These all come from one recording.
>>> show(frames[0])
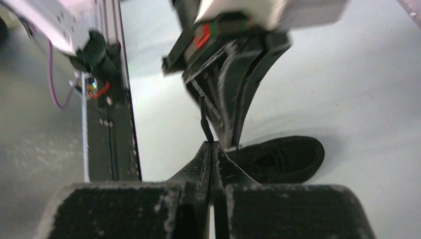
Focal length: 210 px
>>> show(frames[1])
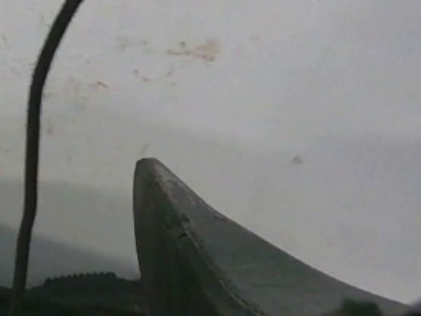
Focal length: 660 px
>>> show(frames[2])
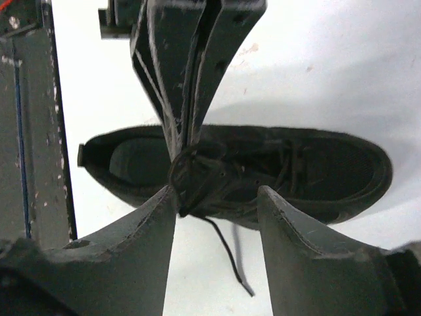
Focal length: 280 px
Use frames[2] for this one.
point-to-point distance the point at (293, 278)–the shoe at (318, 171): 17.0 centimeters
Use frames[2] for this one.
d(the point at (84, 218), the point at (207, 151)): 22.1 centimeters
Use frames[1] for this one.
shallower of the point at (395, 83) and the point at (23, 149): The point at (23, 149)
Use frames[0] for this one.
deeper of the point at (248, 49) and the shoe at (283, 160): The shoe at (283, 160)
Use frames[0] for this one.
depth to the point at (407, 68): 46.3 centimeters
